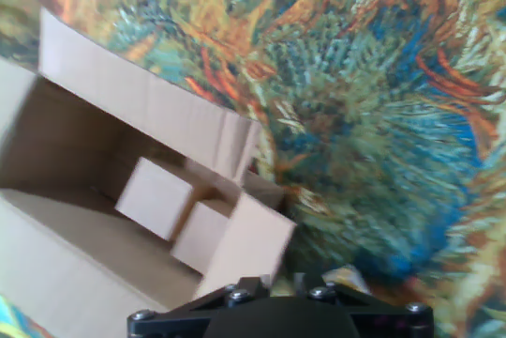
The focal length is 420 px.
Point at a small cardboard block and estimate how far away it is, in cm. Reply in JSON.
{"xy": [163, 192], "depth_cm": 40.4}
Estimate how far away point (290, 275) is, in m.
0.440
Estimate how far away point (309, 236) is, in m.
0.439
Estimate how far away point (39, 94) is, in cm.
38.0
